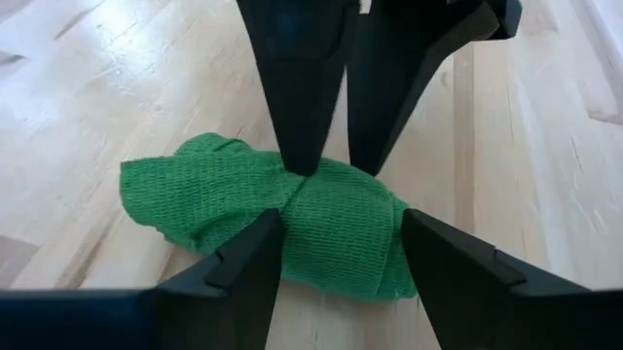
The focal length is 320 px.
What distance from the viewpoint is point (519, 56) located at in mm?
235

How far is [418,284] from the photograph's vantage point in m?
0.094

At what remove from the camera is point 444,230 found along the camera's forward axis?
8.6 centimetres

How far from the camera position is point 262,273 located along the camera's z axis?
0.277ft

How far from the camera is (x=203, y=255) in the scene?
134 millimetres

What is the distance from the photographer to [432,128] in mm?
188

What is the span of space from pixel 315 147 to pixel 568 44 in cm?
27.1

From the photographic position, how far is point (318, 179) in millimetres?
118

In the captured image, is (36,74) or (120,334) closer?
(120,334)

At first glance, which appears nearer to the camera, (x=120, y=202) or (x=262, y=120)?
(x=120, y=202)

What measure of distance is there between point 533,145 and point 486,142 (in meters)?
0.030

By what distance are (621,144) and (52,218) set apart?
0.311 m

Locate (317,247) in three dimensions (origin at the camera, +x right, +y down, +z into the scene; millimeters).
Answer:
(3, 26, 109)

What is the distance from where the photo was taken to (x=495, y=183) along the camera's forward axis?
168mm

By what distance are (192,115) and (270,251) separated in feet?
0.398

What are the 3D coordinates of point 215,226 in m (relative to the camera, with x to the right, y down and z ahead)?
(-0.035, 0.019, 0.116)

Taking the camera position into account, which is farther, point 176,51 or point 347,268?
point 176,51

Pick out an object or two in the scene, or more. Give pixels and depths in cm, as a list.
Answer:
- roll [335,224]: 10.9 cm
